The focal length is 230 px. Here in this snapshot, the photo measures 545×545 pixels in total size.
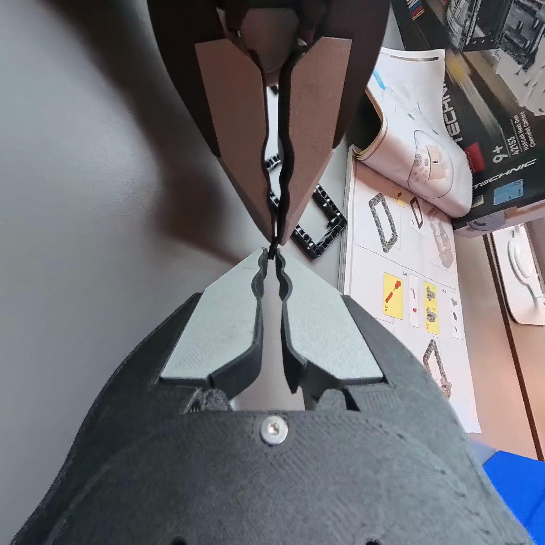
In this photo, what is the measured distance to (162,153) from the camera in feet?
0.504

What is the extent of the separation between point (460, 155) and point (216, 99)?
342 mm

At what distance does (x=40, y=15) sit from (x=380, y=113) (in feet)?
0.816

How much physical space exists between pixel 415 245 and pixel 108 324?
29.7 centimetres

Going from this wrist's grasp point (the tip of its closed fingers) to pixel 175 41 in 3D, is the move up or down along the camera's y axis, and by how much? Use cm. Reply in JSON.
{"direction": "up", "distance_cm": 7.4}

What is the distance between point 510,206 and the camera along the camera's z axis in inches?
10.35

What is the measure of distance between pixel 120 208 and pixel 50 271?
1.88 inches

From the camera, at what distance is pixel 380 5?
8.7 centimetres

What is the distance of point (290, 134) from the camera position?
0.362 ft

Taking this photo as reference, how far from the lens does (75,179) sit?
0.128 meters

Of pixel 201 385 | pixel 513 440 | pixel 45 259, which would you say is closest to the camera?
pixel 201 385

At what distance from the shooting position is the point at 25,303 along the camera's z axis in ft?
0.355

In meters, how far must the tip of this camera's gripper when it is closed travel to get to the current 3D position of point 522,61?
0.396

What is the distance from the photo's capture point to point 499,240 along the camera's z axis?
0.395 m

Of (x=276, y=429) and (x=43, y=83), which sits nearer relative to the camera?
(x=276, y=429)

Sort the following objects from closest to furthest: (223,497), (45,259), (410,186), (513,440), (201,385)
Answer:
1. (223,497)
2. (201,385)
3. (45,259)
4. (410,186)
5. (513,440)

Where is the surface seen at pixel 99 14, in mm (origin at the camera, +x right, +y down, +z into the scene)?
(-116, -172, 153)

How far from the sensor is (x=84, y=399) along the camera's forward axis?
0.111 meters

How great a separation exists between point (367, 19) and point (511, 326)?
0.466m

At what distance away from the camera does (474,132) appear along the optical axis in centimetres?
31.3

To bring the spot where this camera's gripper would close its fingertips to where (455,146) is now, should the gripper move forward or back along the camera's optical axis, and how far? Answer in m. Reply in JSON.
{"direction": "forward", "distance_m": 0.149}

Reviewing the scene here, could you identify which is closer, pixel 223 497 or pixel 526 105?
pixel 223 497

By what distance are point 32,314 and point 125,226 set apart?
0.198ft

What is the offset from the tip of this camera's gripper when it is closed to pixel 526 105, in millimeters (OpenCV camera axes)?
(300, -184, 117)

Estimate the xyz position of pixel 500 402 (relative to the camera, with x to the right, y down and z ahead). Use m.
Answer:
(0.292, 0.166, 0.293)

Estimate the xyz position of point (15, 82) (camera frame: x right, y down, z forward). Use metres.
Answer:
(-0.139, -0.103, 0.124)

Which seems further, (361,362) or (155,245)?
(155,245)
